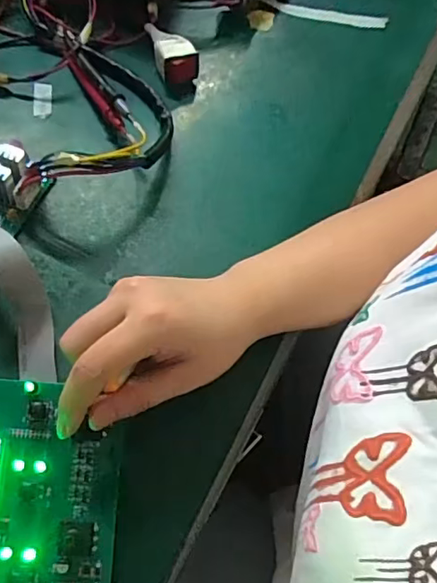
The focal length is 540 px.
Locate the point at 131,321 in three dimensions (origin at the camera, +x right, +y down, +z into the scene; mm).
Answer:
(-47, 16, 278)

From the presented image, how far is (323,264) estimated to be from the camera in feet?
1.17

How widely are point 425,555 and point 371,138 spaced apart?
36.9 centimetres

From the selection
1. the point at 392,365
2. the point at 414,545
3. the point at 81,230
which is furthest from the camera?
the point at 81,230

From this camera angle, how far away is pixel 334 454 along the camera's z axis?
272 mm

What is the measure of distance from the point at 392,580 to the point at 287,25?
495 millimetres

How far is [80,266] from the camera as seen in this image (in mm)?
387

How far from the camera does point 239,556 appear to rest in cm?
44.9

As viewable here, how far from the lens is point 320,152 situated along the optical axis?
0.48 meters

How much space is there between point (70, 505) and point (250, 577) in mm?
219

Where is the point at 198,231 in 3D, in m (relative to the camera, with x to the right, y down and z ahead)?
(-0.017, -0.047, 0.426)

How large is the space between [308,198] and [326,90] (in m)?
0.12

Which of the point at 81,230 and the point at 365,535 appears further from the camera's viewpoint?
the point at 81,230

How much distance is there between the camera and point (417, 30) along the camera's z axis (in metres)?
0.55

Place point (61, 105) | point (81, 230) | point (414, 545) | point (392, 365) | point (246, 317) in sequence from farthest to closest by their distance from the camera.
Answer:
1. point (61, 105)
2. point (81, 230)
3. point (246, 317)
4. point (392, 365)
5. point (414, 545)

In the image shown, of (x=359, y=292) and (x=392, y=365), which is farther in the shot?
(x=359, y=292)

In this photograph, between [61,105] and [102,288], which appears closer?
[102,288]

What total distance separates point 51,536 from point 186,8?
1.527ft

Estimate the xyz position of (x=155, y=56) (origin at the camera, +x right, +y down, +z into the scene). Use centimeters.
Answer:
(-5.9, -21.0, 48.6)

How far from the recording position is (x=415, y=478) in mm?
233

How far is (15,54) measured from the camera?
1.584ft

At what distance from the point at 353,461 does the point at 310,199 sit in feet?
0.83

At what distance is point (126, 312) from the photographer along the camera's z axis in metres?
0.28
